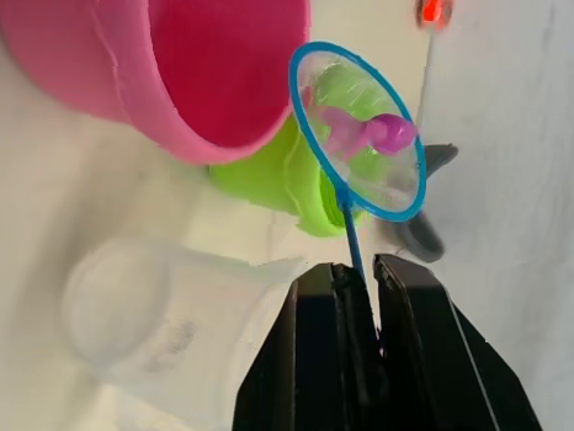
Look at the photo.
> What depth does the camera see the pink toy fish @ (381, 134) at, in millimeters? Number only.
200
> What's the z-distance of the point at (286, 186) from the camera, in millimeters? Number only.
305
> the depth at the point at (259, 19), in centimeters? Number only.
24.5
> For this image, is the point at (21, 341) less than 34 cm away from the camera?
Yes.
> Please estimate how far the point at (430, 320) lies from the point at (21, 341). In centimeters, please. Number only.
25.8
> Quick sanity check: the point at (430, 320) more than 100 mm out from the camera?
No.
